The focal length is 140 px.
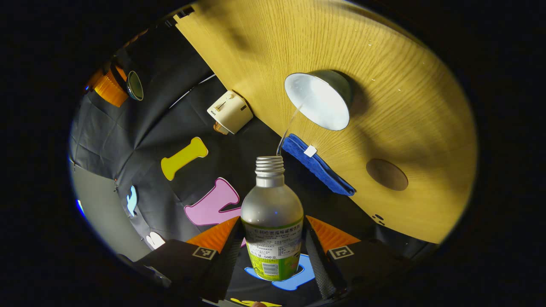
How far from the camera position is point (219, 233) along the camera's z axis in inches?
3.48

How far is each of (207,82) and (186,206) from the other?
2.395ft

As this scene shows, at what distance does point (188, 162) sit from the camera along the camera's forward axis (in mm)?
572

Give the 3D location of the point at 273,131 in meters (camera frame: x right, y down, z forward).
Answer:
(-0.001, -0.126, 0.617)

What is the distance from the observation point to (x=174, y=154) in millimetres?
586

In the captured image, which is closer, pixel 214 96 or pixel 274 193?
pixel 274 193

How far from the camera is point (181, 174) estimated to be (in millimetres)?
550

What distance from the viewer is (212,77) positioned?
1.910ft

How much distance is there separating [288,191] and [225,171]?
491 millimetres

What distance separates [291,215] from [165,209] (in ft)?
2.521

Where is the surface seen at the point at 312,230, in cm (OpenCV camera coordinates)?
(3.3, 7.1, 9.7)

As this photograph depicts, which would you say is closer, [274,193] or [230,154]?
[274,193]

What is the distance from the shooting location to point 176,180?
0.542 m

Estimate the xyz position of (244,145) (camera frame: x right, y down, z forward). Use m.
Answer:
(-0.130, -0.053, 0.593)

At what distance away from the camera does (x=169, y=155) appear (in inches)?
23.00

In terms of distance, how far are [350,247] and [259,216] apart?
2.89 inches

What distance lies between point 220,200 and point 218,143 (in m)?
0.292

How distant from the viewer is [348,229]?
463mm

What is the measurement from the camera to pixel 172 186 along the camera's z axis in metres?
0.532

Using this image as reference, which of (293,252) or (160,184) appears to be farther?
(160,184)

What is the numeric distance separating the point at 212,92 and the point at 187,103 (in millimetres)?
154
